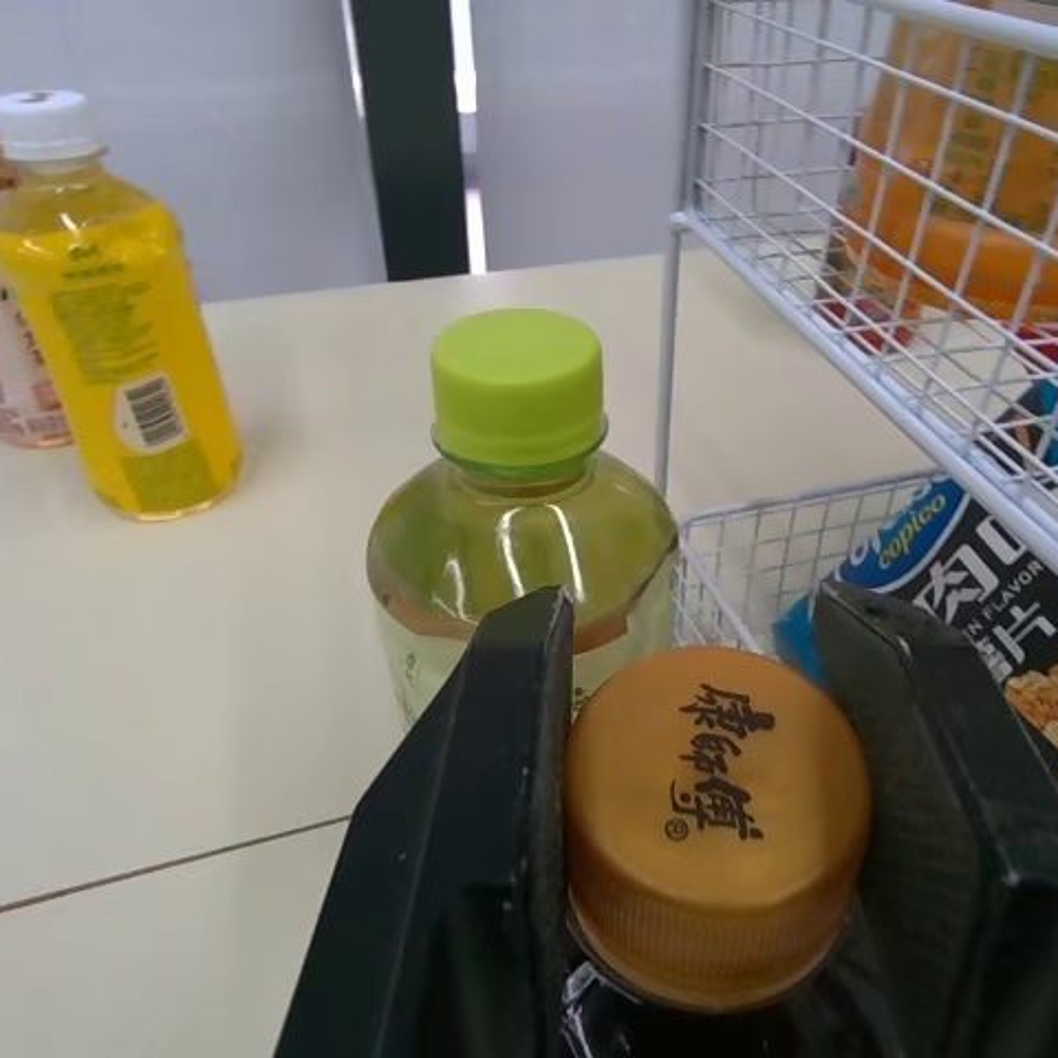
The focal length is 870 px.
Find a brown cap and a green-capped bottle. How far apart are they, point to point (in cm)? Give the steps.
Brown cap: pixel (715, 816), depth: about 7.4 cm
Green-capped bottle: pixel (519, 519), depth: about 15.3 cm
Gap across the image: about 3.7 cm
Depth gap = 15.3 - 7.4 = 7.9 cm
Total distance = sqrt(gap across the image^2 + depth gap^2) = sqrt(3.7^2 + 7.9^2) = 8.7 cm
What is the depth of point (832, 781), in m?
0.078
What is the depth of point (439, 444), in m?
0.154
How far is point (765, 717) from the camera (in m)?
0.083
